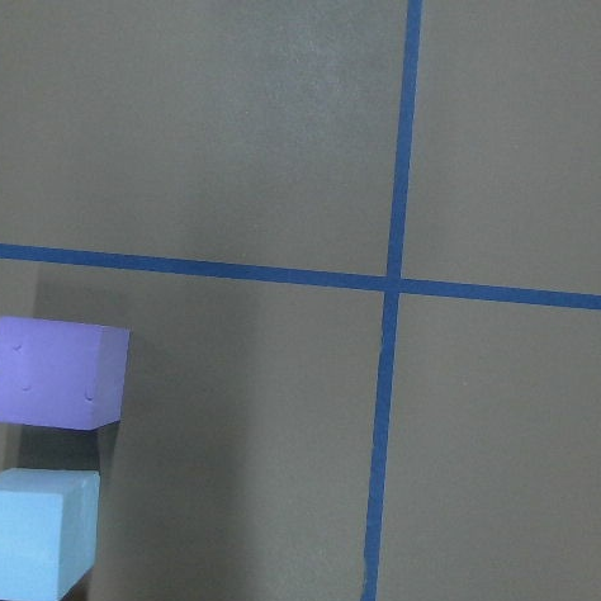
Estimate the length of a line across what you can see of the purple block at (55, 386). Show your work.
True size ~ 6.0 cm
Edges: (51, 427), (62, 322)
Size in pixels = sqrt((62 - 51)**2 + (427 - 322)**2) = 106 px
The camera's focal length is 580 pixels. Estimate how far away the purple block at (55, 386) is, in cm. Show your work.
Depth = focal length * true size / size in pixels = 580 * 6.0 / 106 = 32.8 cm
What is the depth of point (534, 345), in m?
0.397
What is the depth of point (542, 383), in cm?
39.5
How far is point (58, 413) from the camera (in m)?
0.333
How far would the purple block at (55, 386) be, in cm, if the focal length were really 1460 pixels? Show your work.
Depth = focal length * true size / size in pixels = 1460 * 6.0 / 106 = 82.6 cm
